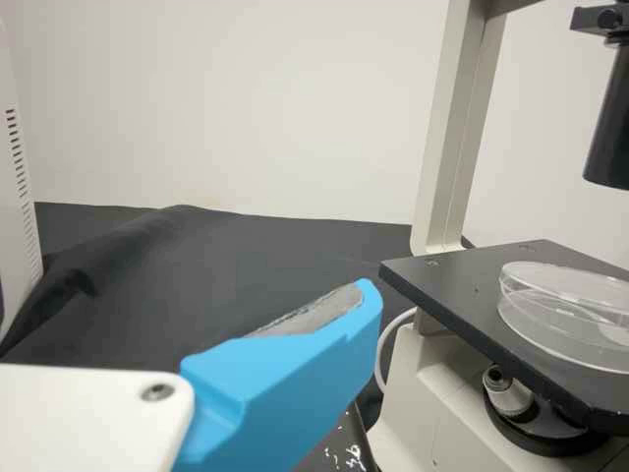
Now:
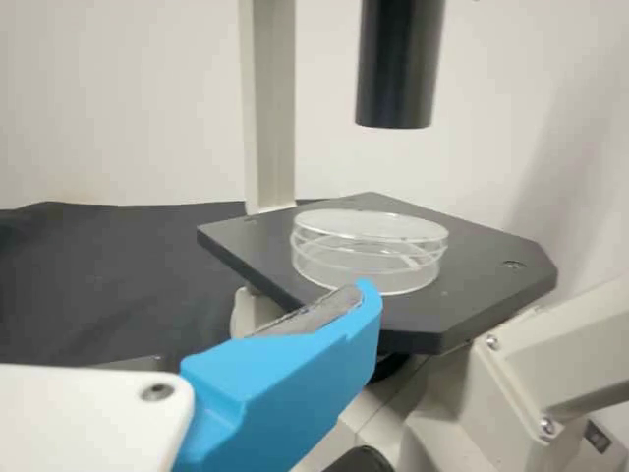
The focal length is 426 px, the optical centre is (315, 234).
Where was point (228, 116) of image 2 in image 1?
[354, 139]
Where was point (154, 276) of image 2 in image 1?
[283, 289]
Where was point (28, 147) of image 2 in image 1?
[175, 154]
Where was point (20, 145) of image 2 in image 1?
[169, 152]
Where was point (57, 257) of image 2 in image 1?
[197, 258]
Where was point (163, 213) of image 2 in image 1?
[284, 227]
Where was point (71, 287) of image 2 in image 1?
[212, 289]
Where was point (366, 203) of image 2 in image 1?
[546, 253]
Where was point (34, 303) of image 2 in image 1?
[183, 300]
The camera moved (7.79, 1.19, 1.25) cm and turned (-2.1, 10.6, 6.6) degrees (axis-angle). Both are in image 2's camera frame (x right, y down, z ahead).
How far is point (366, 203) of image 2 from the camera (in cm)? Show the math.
Same point in image 1: (546, 253)
Lens distortion: small
Corrected for the turn = (546, 253) rotated by (2.1, -10.6, -6.6) degrees = (452, 216)
Disparity in x = 452 − 366 = 86 px
Pixels from centre = 452 − 315 = 137 px
Depth = (focal length × move right − pixels from centre × move ahead) ÷ disparity = (426 × 7.79 − 137 × 1.25) ÷ 86 = (3318.54 − 171.25) ÷ 86 = 3147.29 ÷ 86 = 36.6 cm
